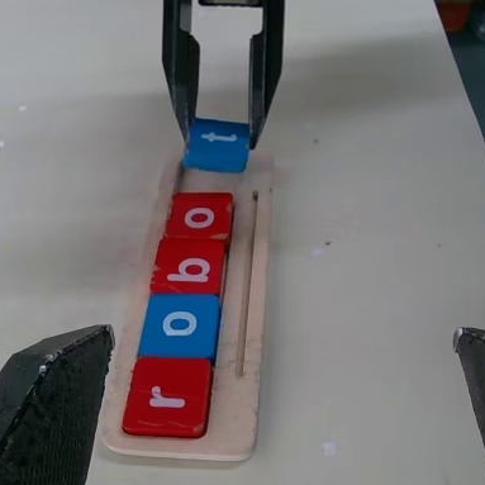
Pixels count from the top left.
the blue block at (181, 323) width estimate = 3.1 centimetres
